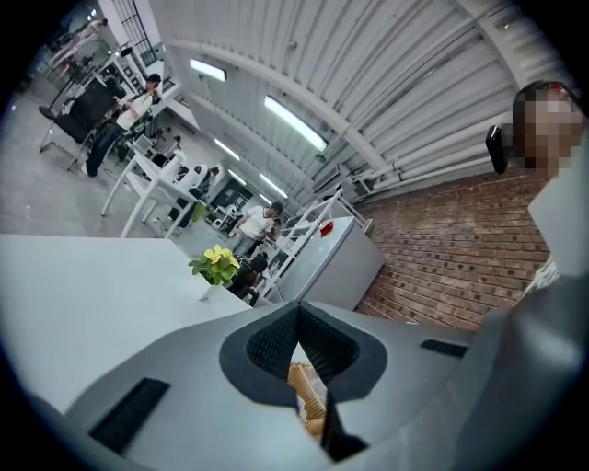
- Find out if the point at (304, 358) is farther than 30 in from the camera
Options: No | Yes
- No
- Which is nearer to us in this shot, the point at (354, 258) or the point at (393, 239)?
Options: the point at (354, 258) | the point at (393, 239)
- the point at (354, 258)
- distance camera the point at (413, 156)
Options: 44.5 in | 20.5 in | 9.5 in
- 44.5 in
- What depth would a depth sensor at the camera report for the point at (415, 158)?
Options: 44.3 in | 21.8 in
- 44.3 in
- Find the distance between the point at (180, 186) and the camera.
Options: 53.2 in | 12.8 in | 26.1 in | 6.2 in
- 53.2 in
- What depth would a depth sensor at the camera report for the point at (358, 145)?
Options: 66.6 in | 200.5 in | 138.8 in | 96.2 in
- 66.6 in
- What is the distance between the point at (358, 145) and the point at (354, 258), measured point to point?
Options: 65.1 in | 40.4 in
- 65.1 in
